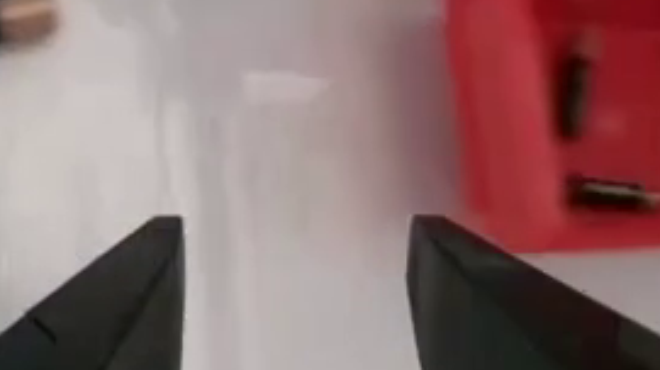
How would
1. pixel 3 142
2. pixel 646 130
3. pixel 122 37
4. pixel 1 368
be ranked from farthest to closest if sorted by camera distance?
pixel 646 130
pixel 122 37
pixel 3 142
pixel 1 368

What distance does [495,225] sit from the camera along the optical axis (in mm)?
243

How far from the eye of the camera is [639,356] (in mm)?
71

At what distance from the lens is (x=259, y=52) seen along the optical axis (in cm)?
25.4

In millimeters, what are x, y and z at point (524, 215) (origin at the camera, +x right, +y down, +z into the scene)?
(54, 8, 233)

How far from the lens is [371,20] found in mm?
275

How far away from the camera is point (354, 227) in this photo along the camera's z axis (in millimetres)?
259

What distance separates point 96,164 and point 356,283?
9.0cm

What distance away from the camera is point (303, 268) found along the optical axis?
249 millimetres

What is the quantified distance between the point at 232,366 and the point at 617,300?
15.0 centimetres

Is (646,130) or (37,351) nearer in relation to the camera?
(37,351)

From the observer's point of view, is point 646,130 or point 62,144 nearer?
point 62,144

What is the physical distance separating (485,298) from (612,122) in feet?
0.814

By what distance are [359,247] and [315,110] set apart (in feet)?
0.151

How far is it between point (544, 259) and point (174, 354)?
220 mm

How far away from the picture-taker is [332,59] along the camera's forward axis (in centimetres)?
26.6

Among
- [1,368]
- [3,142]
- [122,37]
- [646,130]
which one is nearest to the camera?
[1,368]

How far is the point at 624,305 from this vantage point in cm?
30.7

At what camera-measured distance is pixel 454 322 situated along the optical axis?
0.315 ft

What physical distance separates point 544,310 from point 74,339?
0.044m

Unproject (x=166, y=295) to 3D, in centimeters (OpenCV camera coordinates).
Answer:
(-1.8, 1.2, 8.7)

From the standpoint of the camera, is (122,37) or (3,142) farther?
(122,37)

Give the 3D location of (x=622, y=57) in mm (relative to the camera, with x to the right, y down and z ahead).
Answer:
(113, -51, 323)
